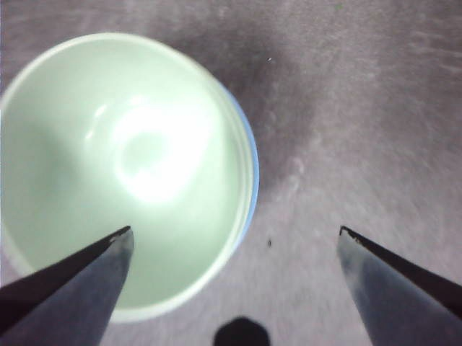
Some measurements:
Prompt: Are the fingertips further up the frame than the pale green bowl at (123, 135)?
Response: no

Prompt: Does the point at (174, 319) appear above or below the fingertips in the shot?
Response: below

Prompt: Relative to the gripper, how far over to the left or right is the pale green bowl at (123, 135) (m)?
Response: 0.078 m left

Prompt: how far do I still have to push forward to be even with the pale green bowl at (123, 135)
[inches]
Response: 4.1 in

